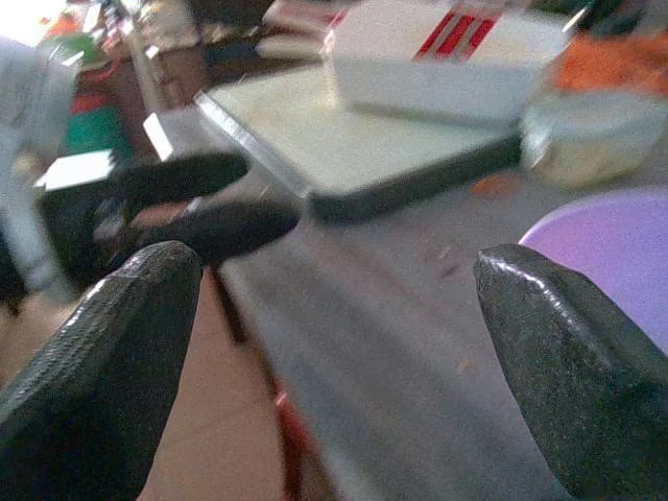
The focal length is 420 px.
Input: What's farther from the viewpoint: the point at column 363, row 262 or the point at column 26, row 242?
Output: point at column 363, row 262
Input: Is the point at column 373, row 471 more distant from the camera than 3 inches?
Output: Yes.
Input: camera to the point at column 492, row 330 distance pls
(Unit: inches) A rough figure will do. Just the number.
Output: 4
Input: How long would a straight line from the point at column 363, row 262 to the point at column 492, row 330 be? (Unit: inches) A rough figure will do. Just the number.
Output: 6
